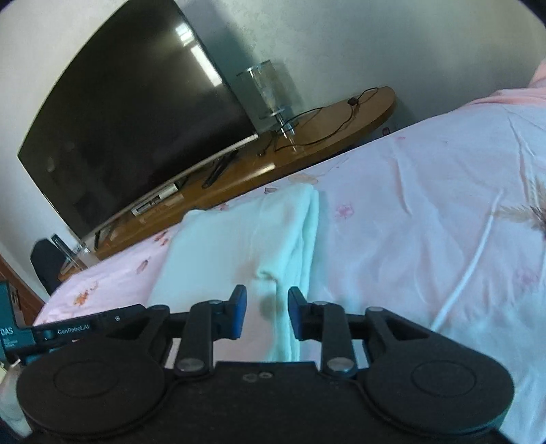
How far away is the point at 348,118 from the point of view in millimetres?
696

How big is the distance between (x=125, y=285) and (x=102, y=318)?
0.727ft

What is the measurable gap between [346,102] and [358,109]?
12.5cm

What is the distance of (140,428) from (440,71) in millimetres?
1227

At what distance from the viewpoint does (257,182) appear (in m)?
0.686

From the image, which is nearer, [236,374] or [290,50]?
[236,374]

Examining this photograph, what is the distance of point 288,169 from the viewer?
0.647 m

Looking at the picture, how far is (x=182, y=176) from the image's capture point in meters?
0.878

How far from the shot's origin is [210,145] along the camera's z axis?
79.6 cm

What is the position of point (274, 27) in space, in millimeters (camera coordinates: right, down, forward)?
(30, -776, 716)

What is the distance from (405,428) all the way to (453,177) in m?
0.258

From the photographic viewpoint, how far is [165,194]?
0.943 metres

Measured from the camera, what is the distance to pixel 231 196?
722 millimetres

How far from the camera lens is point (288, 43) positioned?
757 millimetres

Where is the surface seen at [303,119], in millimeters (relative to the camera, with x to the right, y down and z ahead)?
(142, -430, 884)

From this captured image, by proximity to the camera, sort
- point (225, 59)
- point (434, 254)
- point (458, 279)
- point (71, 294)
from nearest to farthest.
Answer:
point (458, 279)
point (434, 254)
point (71, 294)
point (225, 59)

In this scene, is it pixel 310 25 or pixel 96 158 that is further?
pixel 96 158

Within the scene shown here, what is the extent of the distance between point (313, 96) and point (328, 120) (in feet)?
0.703

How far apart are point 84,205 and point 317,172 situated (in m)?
1.152

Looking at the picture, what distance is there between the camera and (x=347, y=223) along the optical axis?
242mm

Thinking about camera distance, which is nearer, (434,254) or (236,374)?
(236,374)

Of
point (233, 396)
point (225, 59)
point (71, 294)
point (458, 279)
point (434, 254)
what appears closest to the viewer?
point (233, 396)

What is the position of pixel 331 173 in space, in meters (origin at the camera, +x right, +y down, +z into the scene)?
(0.088, -0.080, 0.329)
